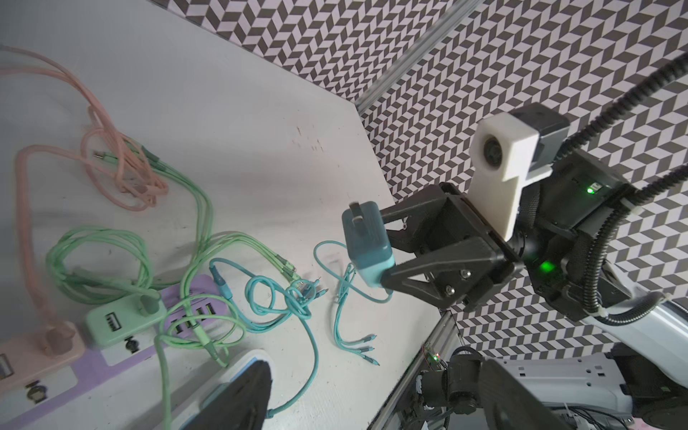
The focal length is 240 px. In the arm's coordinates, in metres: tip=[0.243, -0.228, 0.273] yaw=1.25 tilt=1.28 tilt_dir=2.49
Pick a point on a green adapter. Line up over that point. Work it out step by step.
Green adapter: pixel (123, 320)
Spot straight below the gripper: (174, 414)
Error right in the image: about -0.072 m
Error up in the image: about 0.048 m
Image right, in the arm's axes = (cos(yaw), sin(yaw)) = (cos(1.25), sin(1.25)) = (0.315, 0.949)
Image up, in the arm's axes = (-sin(yaw), cos(yaw)) = (-0.949, 0.315)
Move = error right * image right + error up * image up = -0.072 * (0.315, 0.949) + 0.048 * (-0.949, 0.315) = (-0.068, -0.053) m
New position = tip + move = (0.243, -0.228) + (-0.068, -0.053) = (0.175, -0.281) m
Distance to move = sqrt((-0.068)^2 + (-0.053)^2) = 0.086 m
Lined up already (within 0.02 m)? 0.086 >= 0.02, so no
